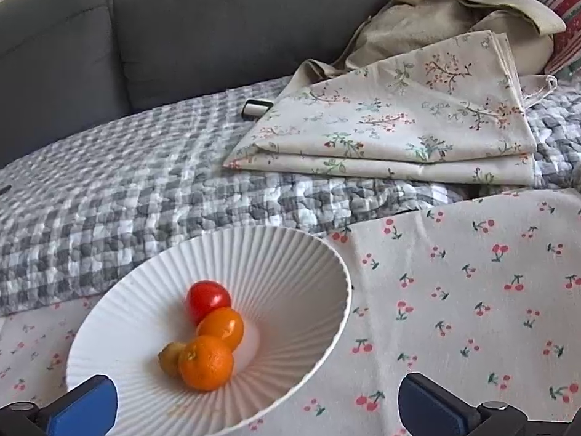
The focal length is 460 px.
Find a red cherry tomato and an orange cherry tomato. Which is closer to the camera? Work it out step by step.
Red cherry tomato: pixel (208, 294), depth ≈ 35.1 cm
Orange cherry tomato: pixel (208, 358), depth ≈ 29.6 cm
Compare the depths: 29.6 < 35.1
Closer: orange cherry tomato
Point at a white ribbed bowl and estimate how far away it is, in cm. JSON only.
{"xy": [287, 280], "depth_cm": 35.5}
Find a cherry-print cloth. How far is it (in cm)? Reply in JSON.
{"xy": [522, 300], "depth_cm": 27.7}
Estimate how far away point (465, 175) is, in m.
0.375
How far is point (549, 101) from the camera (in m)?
0.406
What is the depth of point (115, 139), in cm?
77.7
